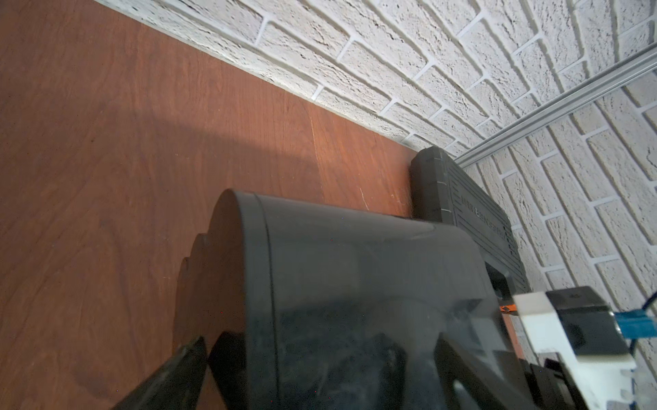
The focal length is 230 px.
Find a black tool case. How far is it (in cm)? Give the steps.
Pixel: (478, 216)
Endpoints: (410, 166), (529, 285)
Apparent span = √((529 - 410)² + (285 - 166)²) = 168 px
Actual span ≈ 40.4 cm
Distance = focal length · actual span / apparent span = 230 · 40.4 / 168 = 55.3 cm
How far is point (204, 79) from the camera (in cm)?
31.5
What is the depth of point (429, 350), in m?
0.109
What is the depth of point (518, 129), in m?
0.648
